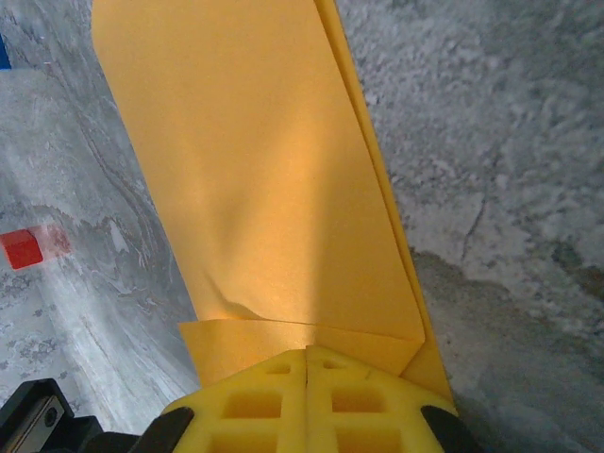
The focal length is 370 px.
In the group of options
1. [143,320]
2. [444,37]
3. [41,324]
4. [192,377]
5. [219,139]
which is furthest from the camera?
[41,324]

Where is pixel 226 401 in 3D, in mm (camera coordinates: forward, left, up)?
(67, 14, -32)

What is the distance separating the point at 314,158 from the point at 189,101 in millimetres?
46

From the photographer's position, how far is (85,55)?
5.66 inches

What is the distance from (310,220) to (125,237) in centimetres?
13.2

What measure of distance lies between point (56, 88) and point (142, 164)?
0.098m

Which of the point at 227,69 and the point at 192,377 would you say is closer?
the point at 227,69

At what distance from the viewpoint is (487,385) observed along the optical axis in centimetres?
6.1

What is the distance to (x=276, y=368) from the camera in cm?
8.0

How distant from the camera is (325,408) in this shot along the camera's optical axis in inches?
2.49

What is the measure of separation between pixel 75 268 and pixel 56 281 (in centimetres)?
15.0

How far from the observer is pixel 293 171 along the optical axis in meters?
0.077

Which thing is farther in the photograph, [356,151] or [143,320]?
[143,320]

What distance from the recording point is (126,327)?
0.233 metres

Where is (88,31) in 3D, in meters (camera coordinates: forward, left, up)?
(0.134, 0.079, 0.072)

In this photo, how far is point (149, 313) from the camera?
18.7 cm

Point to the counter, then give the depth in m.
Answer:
(491, 142), 0.049 m

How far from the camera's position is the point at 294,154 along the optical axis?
0.075 metres
